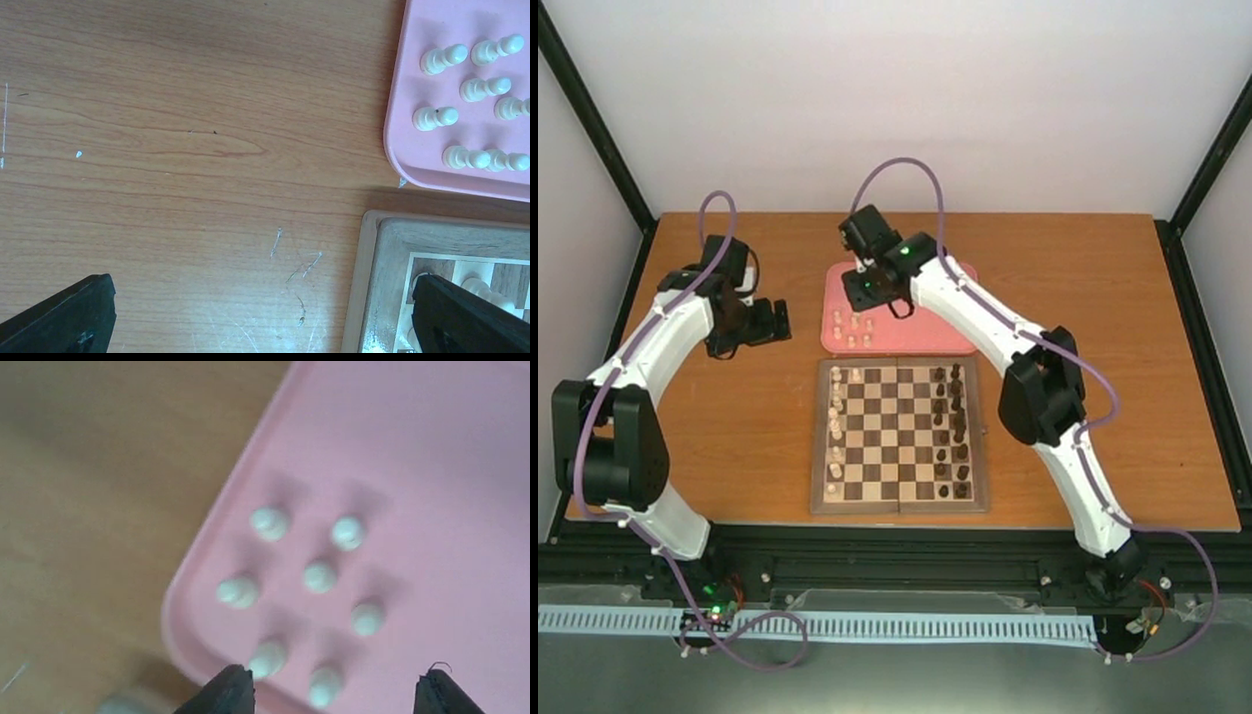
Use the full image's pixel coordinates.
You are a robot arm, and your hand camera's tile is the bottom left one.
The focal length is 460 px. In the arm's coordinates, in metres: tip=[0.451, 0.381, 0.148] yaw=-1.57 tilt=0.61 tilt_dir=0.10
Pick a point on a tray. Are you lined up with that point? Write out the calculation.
Tray: pixel (519, 487)
Where the gripper would land if lowered straight down: (359, 644)
Offset right in the image ~ 0.080 m
Offset up in the image ~ 0.077 m
Image right, in the arm's axes = (cos(yaw), sin(yaw)) = (cos(-1.57), sin(-1.57)) = (0.001, -1.000)
Image up, in the arm's axes = (-sin(yaw), cos(yaw)) = (1.000, 0.001)
Move = offset right * image right + offset up * image up = 0.080 * (0.001, -1.000) + 0.077 * (1.000, 0.001) = (0.077, -0.080) m
Goal = tip + move = (0.451, 0.381) + (0.077, -0.080) = (0.528, 0.301) m
Length of the move = sqrt(0.077**2 + (-0.080)**2) = 0.111 m
Lined up (within 0.02 m)? 0.111 >= 0.02, so no
